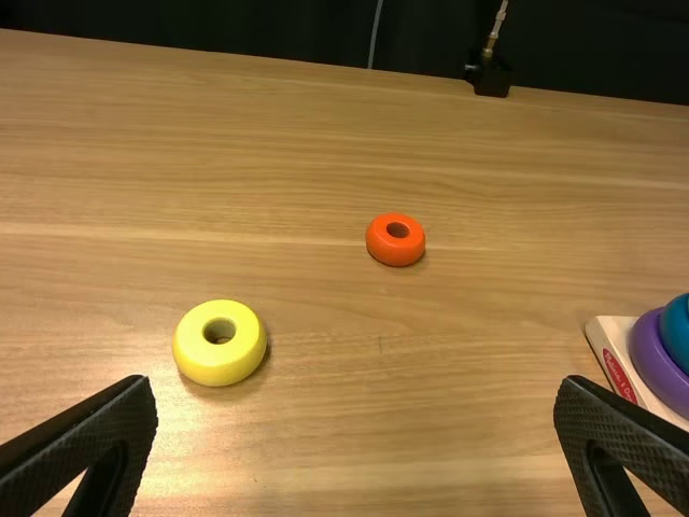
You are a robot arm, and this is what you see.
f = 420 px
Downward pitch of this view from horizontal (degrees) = 44
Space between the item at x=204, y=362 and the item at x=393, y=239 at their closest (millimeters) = 101
